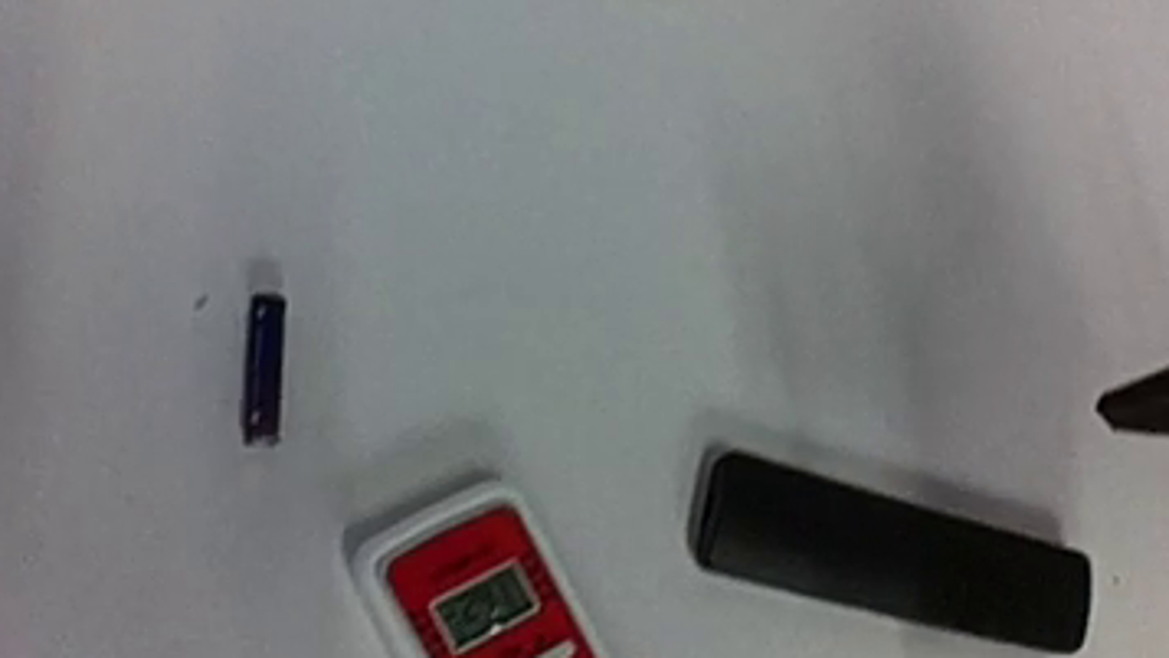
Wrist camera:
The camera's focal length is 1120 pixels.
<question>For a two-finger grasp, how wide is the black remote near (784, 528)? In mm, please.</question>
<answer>Approximately 35 millimetres</answer>
